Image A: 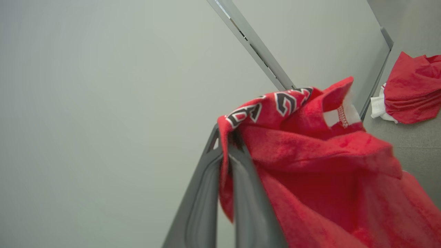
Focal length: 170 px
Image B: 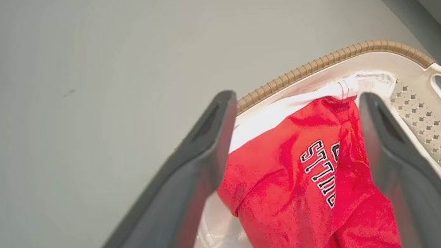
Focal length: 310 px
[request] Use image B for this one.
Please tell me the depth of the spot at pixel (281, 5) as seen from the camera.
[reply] 445 millimeters
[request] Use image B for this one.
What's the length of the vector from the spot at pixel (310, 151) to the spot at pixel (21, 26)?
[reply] 416 millimeters
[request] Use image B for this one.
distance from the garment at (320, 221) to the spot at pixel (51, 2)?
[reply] 451 millimeters
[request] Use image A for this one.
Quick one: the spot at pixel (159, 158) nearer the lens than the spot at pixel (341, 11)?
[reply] yes
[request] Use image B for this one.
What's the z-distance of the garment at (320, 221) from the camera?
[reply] 239 millimeters
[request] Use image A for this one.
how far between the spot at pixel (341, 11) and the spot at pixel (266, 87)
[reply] 667 millimeters
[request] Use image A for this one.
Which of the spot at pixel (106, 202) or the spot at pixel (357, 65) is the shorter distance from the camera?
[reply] the spot at pixel (106, 202)
